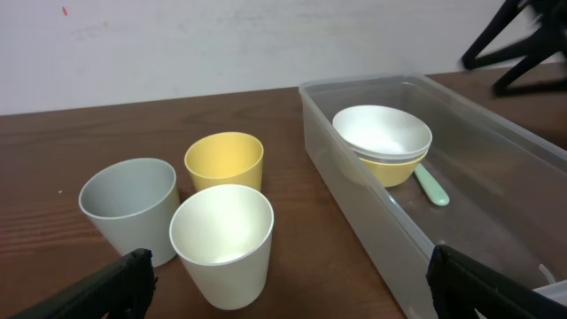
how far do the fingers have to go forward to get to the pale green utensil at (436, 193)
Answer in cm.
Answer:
21.6cm
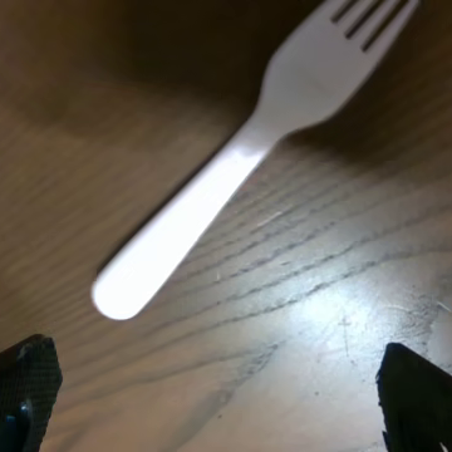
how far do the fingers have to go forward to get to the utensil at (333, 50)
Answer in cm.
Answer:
6.1cm
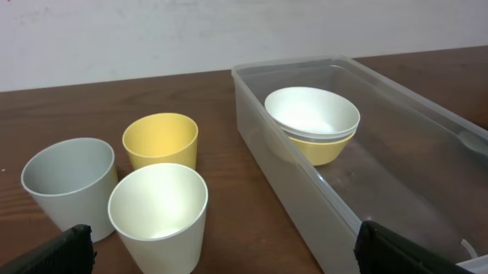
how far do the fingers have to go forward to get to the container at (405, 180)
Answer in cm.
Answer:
21.2cm
